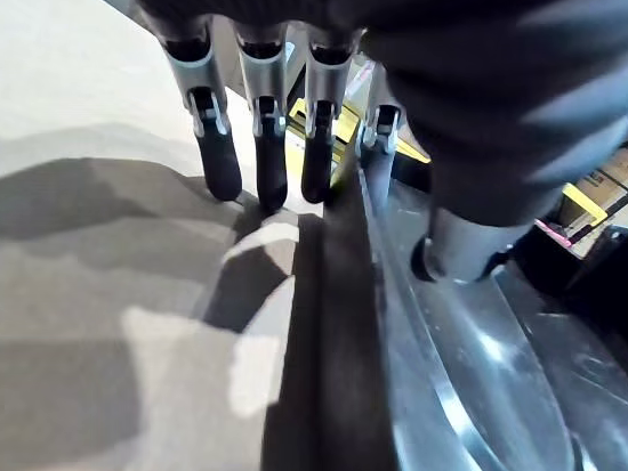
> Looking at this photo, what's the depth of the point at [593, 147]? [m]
Around 0.090 m.
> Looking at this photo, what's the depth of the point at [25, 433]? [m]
Around 0.039 m.
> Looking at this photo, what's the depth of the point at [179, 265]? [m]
Around 0.113 m.
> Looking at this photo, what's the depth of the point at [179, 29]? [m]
Around 0.081 m.
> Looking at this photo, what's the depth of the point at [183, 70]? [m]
Around 0.098 m.
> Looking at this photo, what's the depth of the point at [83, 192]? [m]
Around 0.114 m.
